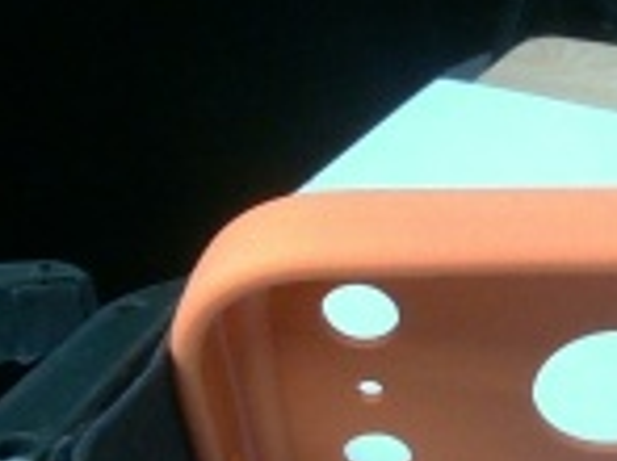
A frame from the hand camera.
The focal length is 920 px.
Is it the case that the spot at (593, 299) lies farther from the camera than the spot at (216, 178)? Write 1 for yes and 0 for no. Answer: 0
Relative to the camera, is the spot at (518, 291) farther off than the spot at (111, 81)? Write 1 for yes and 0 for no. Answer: 0
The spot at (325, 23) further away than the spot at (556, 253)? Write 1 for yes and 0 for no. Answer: 1
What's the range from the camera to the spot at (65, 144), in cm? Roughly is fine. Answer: 108 centimeters
